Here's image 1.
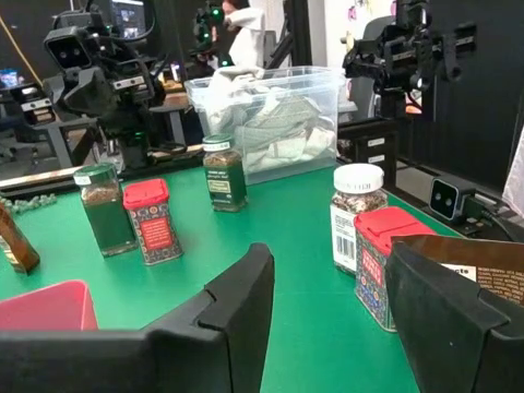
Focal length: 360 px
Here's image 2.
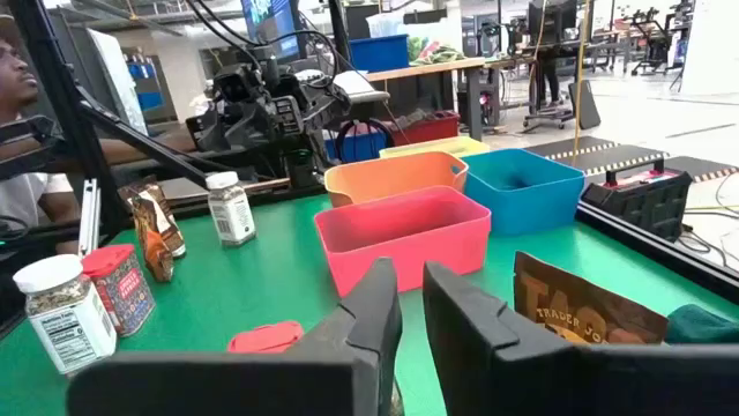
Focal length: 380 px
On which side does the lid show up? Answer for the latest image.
Left
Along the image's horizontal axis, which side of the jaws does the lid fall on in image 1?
Right
